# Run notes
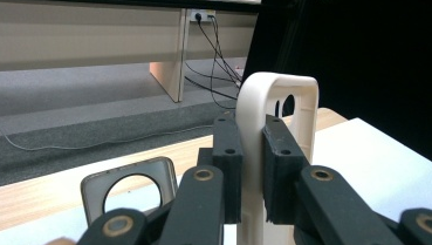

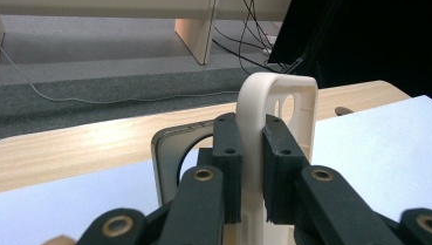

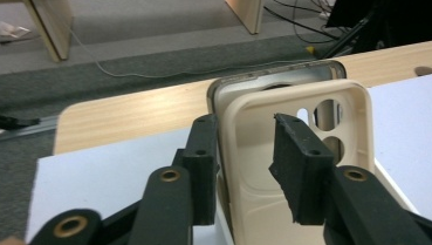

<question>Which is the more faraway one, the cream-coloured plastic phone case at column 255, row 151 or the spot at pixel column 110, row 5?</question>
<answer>The spot at pixel column 110, row 5.</answer>
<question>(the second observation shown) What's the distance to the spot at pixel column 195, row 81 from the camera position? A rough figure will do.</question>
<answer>1.6 metres.</answer>
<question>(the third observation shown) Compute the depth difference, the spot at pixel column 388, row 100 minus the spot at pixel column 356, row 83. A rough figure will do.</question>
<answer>0.2 metres.</answer>
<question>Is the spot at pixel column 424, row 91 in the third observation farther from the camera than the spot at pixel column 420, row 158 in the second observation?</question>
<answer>No.</answer>
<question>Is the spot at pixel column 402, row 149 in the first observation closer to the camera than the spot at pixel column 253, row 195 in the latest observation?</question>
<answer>No.</answer>
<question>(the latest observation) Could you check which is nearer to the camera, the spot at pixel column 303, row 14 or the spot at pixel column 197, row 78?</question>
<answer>The spot at pixel column 197, row 78.</answer>
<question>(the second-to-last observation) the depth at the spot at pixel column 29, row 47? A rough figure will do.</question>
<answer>1.6 metres.</answer>
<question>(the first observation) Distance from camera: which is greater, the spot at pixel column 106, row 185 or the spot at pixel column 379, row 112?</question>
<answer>The spot at pixel column 379, row 112.</answer>
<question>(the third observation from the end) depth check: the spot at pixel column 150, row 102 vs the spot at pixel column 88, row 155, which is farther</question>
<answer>The spot at pixel column 150, row 102.</answer>
